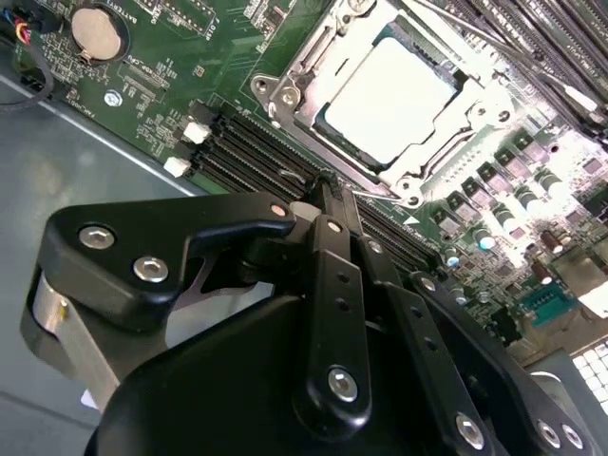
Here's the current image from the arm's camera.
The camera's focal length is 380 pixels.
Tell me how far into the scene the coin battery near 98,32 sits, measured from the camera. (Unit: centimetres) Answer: around 15.3cm
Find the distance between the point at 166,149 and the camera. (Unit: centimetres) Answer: around 18.7cm
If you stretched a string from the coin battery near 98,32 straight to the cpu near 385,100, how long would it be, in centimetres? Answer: around 12.2cm
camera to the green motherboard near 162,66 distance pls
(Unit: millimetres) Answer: around 165mm
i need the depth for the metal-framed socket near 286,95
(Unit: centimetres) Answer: around 16.4cm
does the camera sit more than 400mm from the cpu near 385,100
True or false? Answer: false
